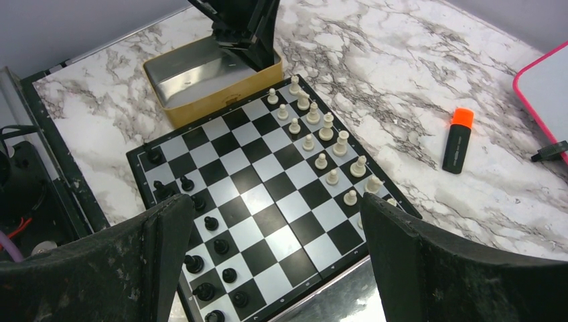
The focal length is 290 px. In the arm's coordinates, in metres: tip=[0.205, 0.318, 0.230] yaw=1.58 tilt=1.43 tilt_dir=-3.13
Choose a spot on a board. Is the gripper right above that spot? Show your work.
Board: pixel (293, 234)
Spot straight below the gripper: (284, 276)
Offset right in the picture: about 0.009 m
Offset up in the picture: about 0.046 m
Picture right, in the arm's axes = (cos(yaw), sin(yaw)) = (cos(1.58), sin(1.58)) = (-0.009, 1.000)
Picture up, in the arm's axes = (-sin(yaw), cos(yaw)) = (-1.000, -0.009)
Move = offset right * picture right + offset up * picture up = 0.009 * (-0.009, 1.000) + 0.046 * (-1.000, -0.009) = (-0.046, 0.009) m
Goal = tip + move = (0.205, 0.318) + (-0.046, 0.009) = (0.159, 0.327) m
Length of the move = sqrt((-0.046)^2 + 0.009^2) = 0.047 m
Lined up (within 0.02 m)? 0.047 >= 0.02, so no
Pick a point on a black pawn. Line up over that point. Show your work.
Black pawn: pixel (230, 273)
Spot straight below the gripper: (284, 276)
Offset right in the picture: about -0.058 m
Offset up in the picture: about 0.002 m
Picture right, in the arm's axes = (cos(yaw), sin(yaw)) = (cos(1.58), sin(1.58)) = (-0.009, 1.000)
Picture up, in the arm's axes = (-sin(yaw), cos(yaw)) = (-1.000, -0.009)
Move = offset right * picture right + offset up * picture up = -0.058 * (-0.009, 1.000) + 0.002 * (-1.000, -0.009) = (-0.001, -0.058) m
Goal = tip + move = (0.205, 0.318) + (-0.001, -0.058) = (0.204, 0.260) m
Length of the move = sqrt((-0.001)^2 + (-0.058)^2) = 0.058 m
Lined up before moving (within 0.02 m)? 0.058 >= 0.02, so no
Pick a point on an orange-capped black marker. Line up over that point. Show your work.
Orange-capped black marker: pixel (462, 120)
Spot straight below the gripper: (284, 276)
Offset right in the picture: about 0.254 m
Offset up in the picture: about 0.207 m
Picture right, in the arm's axes = (cos(yaw), sin(yaw)) = (cos(1.58), sin(1.58)) = (-0.009, 1.000)
Picture up, in the arm's axes = (-sin(yaw), cos(yaw)) = (-1.000, -0.009)
Move = offset right * picture right + offset up * picture up = 0.254 * (-0.009, 1.000) + 0.207 * (-1.000, -0.009) = (-0.209, 0.252) m
Goal = tip + move = (0.205, 0.318) + (-0.209, 0.252) = (-0.004, 0.570) m
Length of the move = sqrt((-0.209)^2 + 0.252^2) = 0.327 m
Lined up before moving (within 0.02 m)? 0.327 >= 0.02, so no
